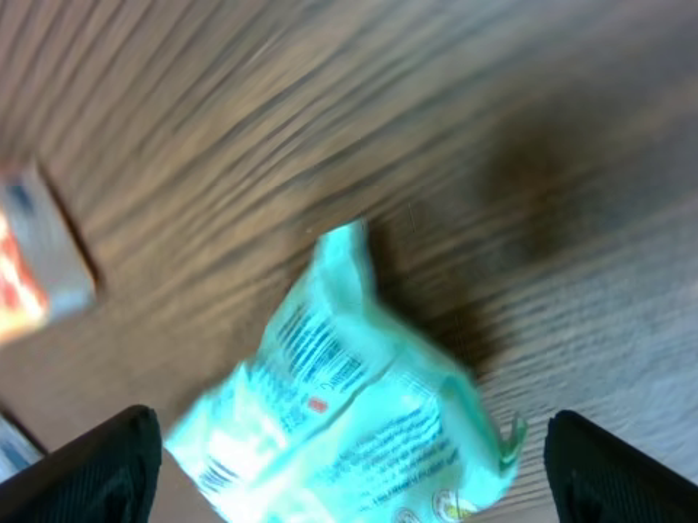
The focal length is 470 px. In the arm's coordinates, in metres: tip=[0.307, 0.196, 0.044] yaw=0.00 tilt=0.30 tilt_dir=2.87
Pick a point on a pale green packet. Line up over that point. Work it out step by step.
Pale green packet: pixel (342, 433)
Spot straight below the gripper: (387, 359)
Error right in the picture ≈ -0.012 m
Error up in the picture ≈ -0.025 m
Picture right, in the arm's axes = (cos(yaw), sin(yaw)) = (cos(0.00), sin(0.00)) = (1.000, 0.000)
Picture up, in the arm's axes = (-sin(yaw), cos(yaw)) = (0.000, 1.000)
Move = error right × picture right + error up × picture up = -0.012 × (1.000, 0.000) + (-0.025) × (0.000, 1.000) = (-0.012, -0.025) m
Goal = tip + move = (0.307, 0.196) + (-0.012, -0.025) = (0.295, 0.171) m
Distance to move = √((-0.012)² + (-0.025)²) = 0.028 m
Lined up before moving (within 0.02 m)? 0.028 ≥ 0.02, so no
